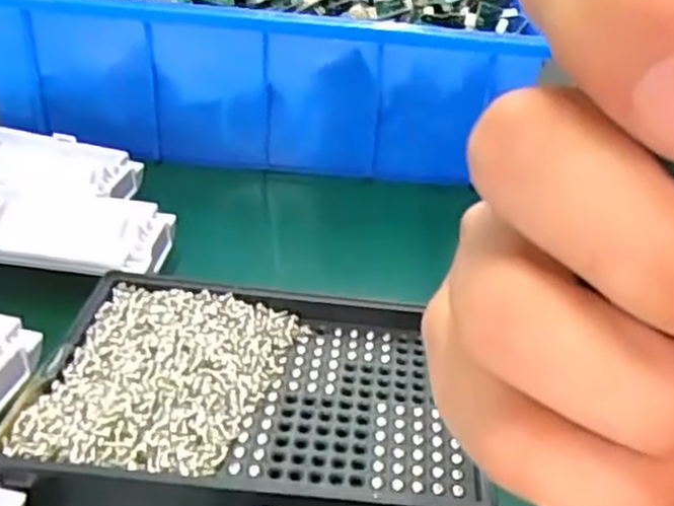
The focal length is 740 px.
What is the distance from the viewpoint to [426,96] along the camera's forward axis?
366 mm

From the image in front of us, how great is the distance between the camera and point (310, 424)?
23.5 cm

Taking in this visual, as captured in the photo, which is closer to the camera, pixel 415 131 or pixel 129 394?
pixel 129 394

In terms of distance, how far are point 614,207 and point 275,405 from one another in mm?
165

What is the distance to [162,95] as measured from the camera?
0.370 metres

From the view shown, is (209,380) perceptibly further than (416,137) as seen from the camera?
No

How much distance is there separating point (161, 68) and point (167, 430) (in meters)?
0.199

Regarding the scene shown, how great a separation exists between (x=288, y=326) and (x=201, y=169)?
0.152 meters

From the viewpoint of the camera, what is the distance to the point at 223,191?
390mm

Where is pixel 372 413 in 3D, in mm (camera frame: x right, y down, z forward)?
(12, 51, 240)

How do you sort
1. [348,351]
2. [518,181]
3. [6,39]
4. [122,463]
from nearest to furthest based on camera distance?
[518,181] < [122,463] < [348,351] < [6,39]

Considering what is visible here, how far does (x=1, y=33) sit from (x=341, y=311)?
0.213 m

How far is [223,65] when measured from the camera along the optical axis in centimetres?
35.6

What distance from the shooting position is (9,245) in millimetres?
309

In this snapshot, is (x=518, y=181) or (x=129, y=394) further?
(x=129, y=394)

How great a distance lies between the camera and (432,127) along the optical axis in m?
0.377

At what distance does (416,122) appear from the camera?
377 mm

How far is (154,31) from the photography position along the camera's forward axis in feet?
1.131

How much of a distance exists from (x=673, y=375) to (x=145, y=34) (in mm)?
303

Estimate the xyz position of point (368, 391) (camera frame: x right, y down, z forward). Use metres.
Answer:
(0.011, 0.046, 0.248)

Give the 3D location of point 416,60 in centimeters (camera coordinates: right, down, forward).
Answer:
(3.8, -9.2, 34.9)

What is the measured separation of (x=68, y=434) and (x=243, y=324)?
0.068 meters

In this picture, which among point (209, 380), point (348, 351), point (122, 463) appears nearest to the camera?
point (122, 463)
